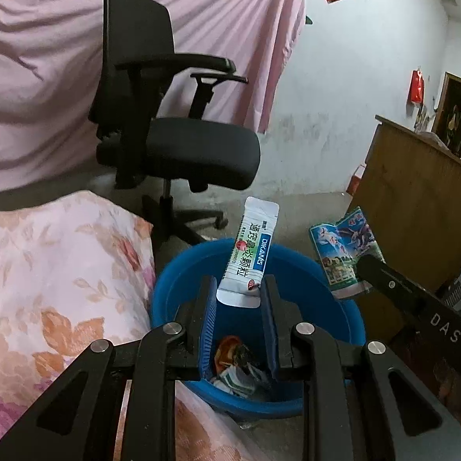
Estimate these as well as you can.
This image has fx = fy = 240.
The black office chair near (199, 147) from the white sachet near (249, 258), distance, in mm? Roughly 463 millimetres
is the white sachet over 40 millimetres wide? Nope
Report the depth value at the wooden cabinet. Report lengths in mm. Roughly 493 millimetres
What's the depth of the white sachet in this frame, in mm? Roughly 130 millimetres
